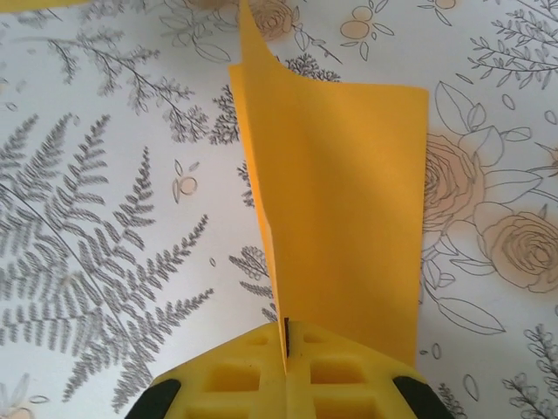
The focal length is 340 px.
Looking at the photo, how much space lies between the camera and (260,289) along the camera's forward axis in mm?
120

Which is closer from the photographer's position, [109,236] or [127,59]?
[109,236]

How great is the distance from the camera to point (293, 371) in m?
0.07

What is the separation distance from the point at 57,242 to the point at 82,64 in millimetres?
92

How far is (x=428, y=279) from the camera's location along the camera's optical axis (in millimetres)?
113

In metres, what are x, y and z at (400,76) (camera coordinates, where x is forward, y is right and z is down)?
(0.142, 0.050, -0.056)

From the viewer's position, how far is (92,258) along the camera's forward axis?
0.432 feet

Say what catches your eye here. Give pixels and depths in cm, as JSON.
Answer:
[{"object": "thin orange-yellow folded paper sheet", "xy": [349, 201], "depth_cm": 12.2}]

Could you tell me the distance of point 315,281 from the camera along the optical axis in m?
0.11

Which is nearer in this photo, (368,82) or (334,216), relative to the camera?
(334,216)

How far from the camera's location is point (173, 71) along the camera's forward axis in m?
0.16

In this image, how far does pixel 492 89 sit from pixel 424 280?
3.26 inches

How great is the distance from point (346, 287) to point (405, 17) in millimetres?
124

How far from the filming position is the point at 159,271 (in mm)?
127

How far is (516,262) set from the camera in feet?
0.37

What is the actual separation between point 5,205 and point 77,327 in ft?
0.22

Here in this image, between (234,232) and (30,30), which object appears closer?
(234,232)

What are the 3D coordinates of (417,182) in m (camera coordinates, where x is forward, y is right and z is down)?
(0.123, 0.049, -0.010)
